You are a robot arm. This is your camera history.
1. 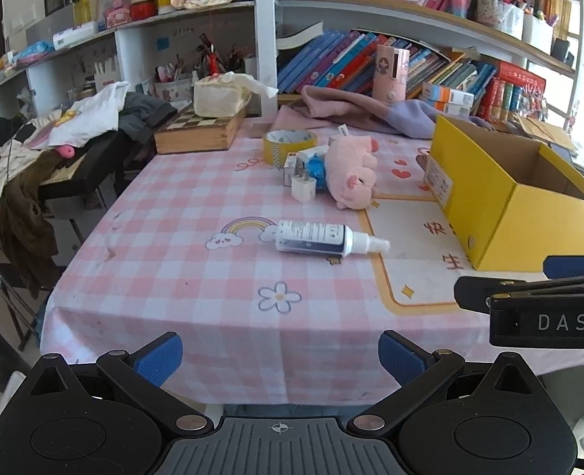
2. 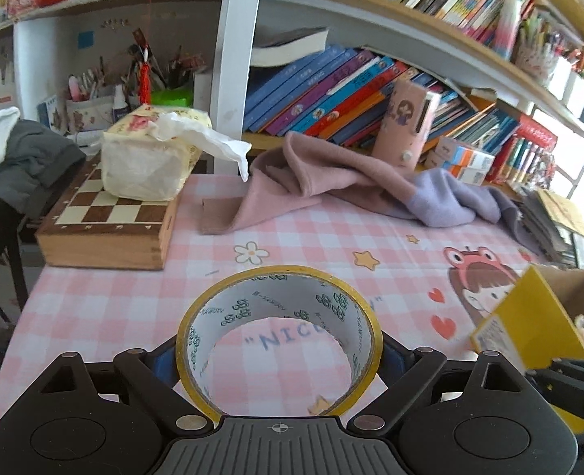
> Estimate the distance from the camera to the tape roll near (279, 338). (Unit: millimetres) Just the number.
260
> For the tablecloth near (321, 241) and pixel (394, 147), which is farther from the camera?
pixel (394, 147)
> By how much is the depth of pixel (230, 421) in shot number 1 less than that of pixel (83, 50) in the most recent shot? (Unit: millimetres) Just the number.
436
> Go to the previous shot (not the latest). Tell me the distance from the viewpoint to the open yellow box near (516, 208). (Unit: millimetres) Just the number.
249
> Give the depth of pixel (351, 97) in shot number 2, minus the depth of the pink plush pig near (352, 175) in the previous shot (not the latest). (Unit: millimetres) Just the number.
138
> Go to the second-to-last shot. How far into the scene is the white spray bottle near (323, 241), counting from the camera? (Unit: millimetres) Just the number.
304
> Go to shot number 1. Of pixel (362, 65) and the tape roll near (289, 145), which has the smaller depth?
tape roll near (289, 145)
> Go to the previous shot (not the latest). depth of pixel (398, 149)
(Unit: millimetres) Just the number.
573
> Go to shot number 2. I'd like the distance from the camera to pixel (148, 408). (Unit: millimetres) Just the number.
60
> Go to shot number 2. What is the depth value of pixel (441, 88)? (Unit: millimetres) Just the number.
500
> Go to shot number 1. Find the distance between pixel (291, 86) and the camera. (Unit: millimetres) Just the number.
746
